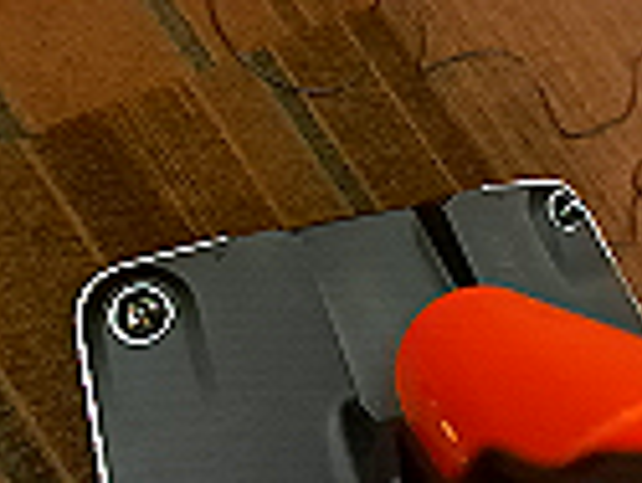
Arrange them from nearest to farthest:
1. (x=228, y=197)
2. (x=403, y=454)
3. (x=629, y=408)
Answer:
(x=629, y=408), (x=403, y=454), (x=228, y=197)

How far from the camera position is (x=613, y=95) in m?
1.21

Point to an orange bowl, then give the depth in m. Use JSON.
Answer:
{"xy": [552, 387], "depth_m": 0.103}

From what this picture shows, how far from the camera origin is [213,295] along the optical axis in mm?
479

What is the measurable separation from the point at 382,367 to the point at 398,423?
36.6cm

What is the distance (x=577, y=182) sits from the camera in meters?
1.07

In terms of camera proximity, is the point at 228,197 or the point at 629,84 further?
the point at 629,84

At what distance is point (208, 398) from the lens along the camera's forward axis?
17.90 inches

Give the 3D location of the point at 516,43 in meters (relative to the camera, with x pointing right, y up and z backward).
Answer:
(0.488, 0.495, -1.145)

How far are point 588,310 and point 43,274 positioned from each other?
73.9cm

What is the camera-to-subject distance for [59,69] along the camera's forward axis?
761 millimetres

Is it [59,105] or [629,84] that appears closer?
[59,105]

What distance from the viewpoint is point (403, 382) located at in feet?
0.51

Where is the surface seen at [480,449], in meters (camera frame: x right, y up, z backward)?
(0.033, -0.044, -0.096)

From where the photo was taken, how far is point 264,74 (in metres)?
0.88

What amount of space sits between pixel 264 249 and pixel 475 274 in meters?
0.26

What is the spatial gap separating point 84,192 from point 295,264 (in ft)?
1.31

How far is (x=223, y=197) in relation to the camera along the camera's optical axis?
2.571ft
